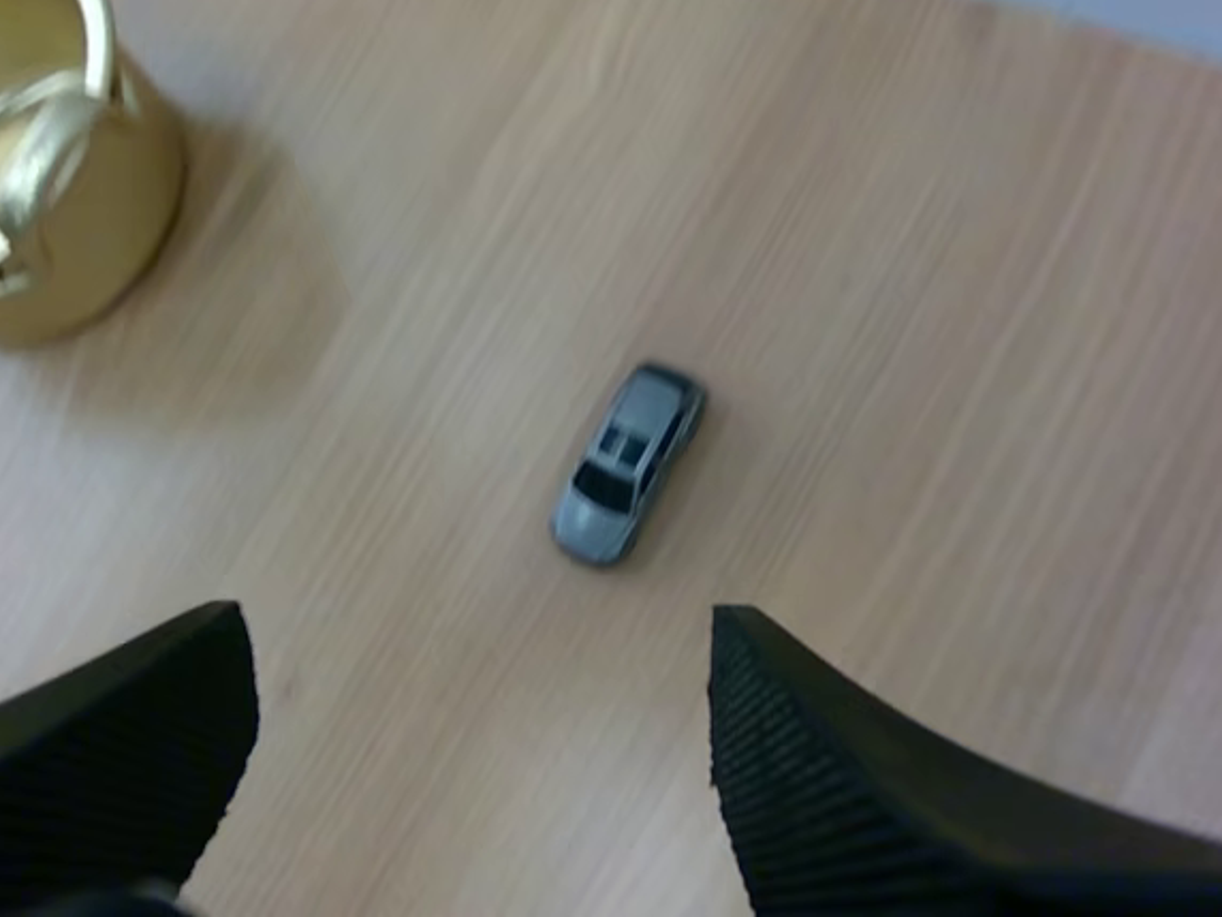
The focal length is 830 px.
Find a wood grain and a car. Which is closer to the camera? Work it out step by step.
Wood grain: at (528, 142), depth ~ 30.8 cm
Car: at (646, 430), depth ~ 24.9 cm
Comparison: 24.9 < 30.8
Answer: car
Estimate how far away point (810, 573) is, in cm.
25.0
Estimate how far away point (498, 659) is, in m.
0.26
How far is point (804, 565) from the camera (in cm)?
25.1
